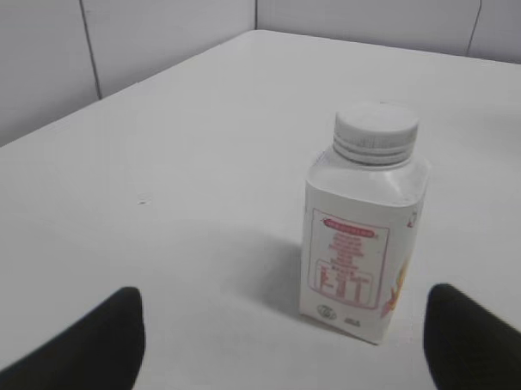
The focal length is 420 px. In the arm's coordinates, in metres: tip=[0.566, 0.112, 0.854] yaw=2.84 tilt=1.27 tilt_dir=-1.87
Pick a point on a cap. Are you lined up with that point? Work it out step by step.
Cap: pixel (376, 132)
Where the gripper would land if lowered straight down: below the picture
Gap right in the picture ≈ 0.041 m
Gap up in the picture ≈ 0.091 m
Picture right, in the arm's axes = (cos(yaw), sin(yaw)) = (cos(2.84), sin(2.84)) = (-0.955, 0.297)
Picture up, in the arm's axes = (-sin(yaw), cos(yaw)) = (-0.297, -0.955)
Move = gap right × picture right + gap up × picture up = 0.041 × (-0.955, 0.297) + 0.091 × (-0.297, -0.955) = (-0.066, -0.075) m
Goal = tip + move = (0.566, 0.112) + (-0.066, -0.075) = (0.500, 0.037) m
Distance to move = √((-0.066)² + (-0.075)²) = 0.100 m
Lined up (within 0.02 m)? 0.100 ≥ 0.02, so no
